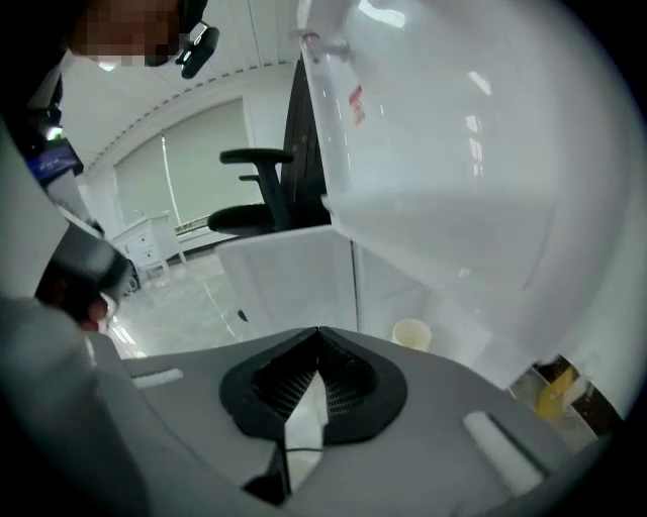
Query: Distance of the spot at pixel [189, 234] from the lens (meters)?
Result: 2.124 meters.
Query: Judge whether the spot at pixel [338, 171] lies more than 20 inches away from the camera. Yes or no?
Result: No.
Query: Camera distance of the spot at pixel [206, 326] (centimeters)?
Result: 63.7 centimeters.
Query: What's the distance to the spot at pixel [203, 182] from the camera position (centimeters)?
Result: 201.0 centimeters.
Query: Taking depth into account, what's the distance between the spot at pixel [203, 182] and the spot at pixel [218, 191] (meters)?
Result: 0.323 meters.
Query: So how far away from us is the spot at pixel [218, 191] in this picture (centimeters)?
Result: 212.0 centimeters.
